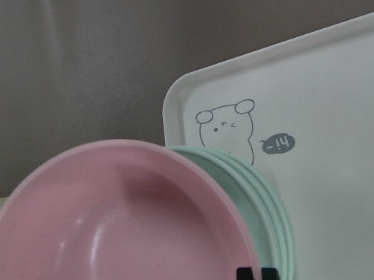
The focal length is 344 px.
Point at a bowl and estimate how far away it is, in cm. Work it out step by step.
Pixel: (122, 220)
Edge pixels: (0, 210), (236, 210)
Apparent size = 236 - 0 = 236 px
True size ≈ 12.4 cm
Distance from the camera = focal length * true size / apparent size = 344 * 12.4 / 236 = 18.1 cm
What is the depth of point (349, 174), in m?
0.25
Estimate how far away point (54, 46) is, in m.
0.44
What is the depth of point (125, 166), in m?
0.19
